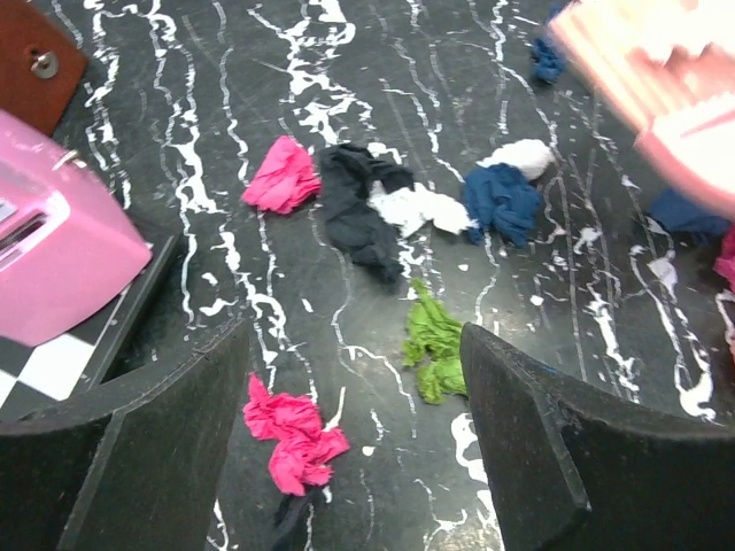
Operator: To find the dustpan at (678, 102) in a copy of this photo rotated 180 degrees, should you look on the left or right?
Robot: Left.
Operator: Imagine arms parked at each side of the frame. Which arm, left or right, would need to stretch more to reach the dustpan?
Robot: Left.
